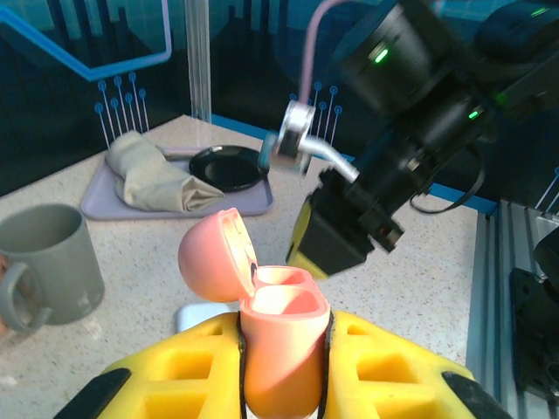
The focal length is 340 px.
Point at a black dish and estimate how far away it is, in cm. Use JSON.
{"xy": [228, 168], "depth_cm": 64.9}
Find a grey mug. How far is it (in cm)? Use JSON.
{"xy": [47, 252], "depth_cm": 31.4}
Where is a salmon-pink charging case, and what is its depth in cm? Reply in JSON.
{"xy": [284, 305], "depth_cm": 8.2}
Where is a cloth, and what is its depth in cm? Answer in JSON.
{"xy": [150, 183], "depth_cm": 56.3}
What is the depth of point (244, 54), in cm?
78.2
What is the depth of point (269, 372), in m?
0.068
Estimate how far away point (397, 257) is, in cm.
51.2
